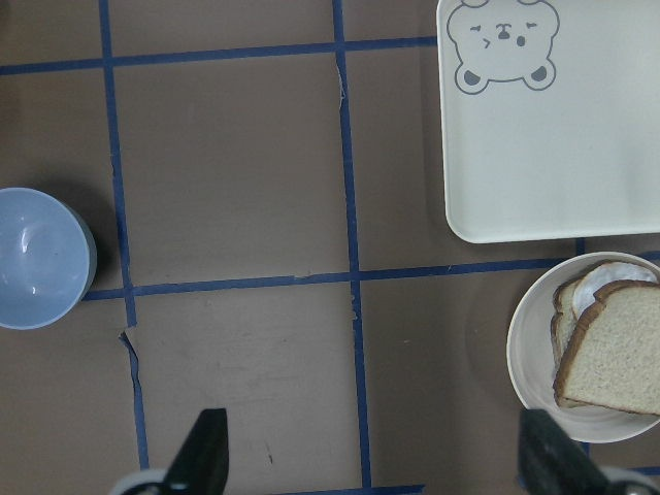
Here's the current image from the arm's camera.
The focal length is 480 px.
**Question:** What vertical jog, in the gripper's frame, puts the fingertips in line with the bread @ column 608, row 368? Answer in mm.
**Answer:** It's 98 millimeters down.

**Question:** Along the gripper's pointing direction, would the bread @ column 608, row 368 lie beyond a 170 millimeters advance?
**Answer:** yep

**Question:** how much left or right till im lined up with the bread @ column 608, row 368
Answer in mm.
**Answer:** That's 263 millimeters right.

